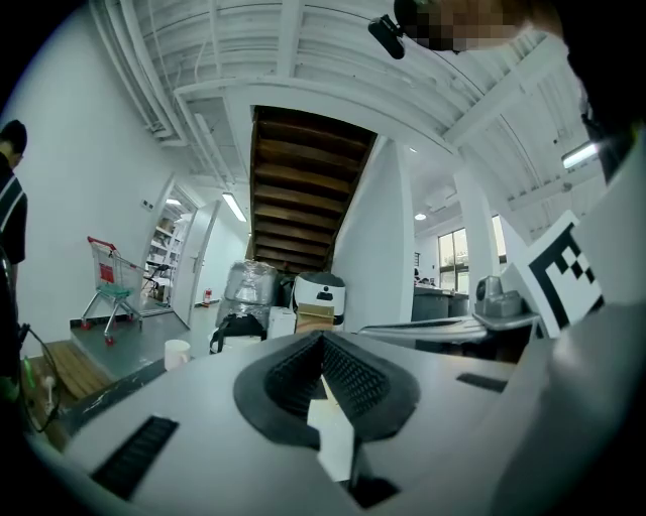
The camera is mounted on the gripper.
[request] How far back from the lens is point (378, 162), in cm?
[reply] 150.2 cm
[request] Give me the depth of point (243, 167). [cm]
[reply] 180.5 cm
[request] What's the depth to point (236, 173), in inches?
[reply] 81.6 in
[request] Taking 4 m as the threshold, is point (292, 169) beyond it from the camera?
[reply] No
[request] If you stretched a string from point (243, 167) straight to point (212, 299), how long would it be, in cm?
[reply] 336.2 cm
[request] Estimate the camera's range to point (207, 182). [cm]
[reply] 212.2 cm
